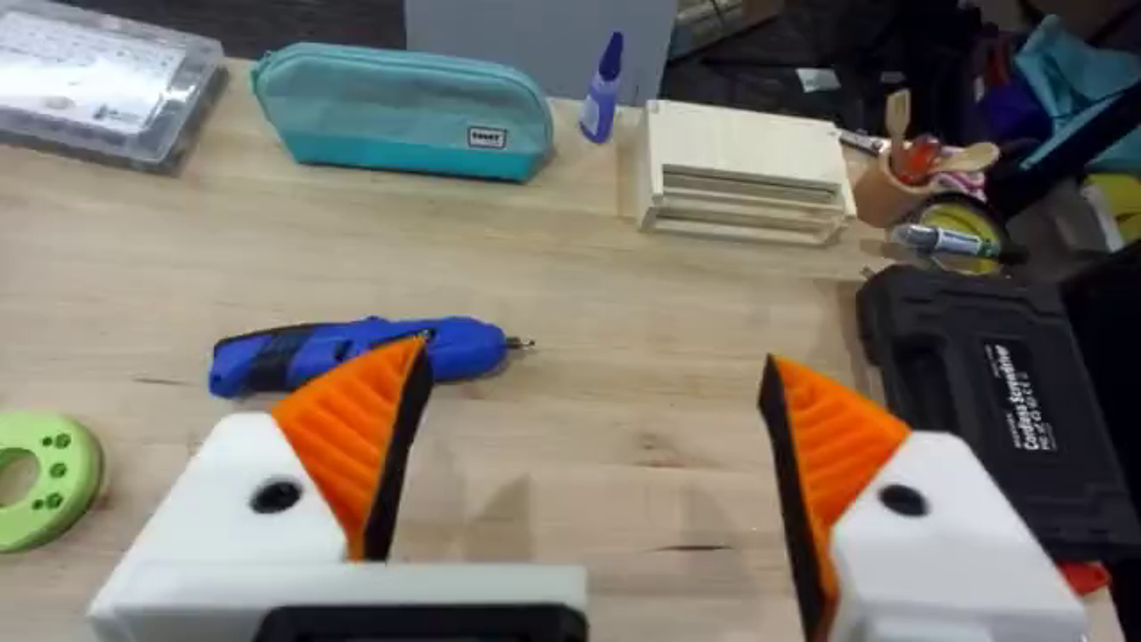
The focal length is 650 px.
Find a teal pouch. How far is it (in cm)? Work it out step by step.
Position in the image: (369, 107)
Opposite edges: (257, 99), (551, 123)
Size in the image = √((551 − 257)² + (123 − 99)²) = 295 px
Real size ≈ 24.5 cm
Depth = focal length × real size / size in the image = 650 × 24.5 / 295 = 54.0 cm
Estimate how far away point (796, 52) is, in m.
2.057
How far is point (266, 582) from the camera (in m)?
0.122
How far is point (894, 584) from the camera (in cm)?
11.1
